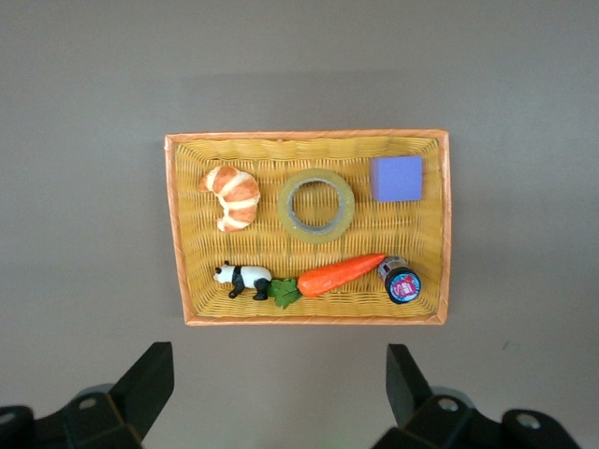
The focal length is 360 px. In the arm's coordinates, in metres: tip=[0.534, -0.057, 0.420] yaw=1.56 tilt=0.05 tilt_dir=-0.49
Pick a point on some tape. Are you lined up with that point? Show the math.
Tape: pixel (311, 234)
Where the gripper would land: (301, 236)
Gap right in the image ≈ 0.014 m
Gap up in the image ≈ 0.003 m
Image right, in the arm's axes = (cos(yaw), sin(yaw)) = (cos(1.56), sin(1.56)) = (0.011, 1.000)
Image up, in the arm's axes = (-sin(yaw), cos(yaw)) = (-1.000, 0.011)
Move = gap right × image right + gap up × image up = 0.014 × (0.011, 1.000) + 0.003 × (-1.000, 0.011) = (-0.003, 0.014) m
Goal = tip + move = (0.534, -0.057) + (-0.003, 0.014) = (0.531, -0.043) m
Distance to move = √((-0.003)² + 0.014²) = 0.014 m
Lined up (within 0.02 m)? 0.014 < 0.02, so yes
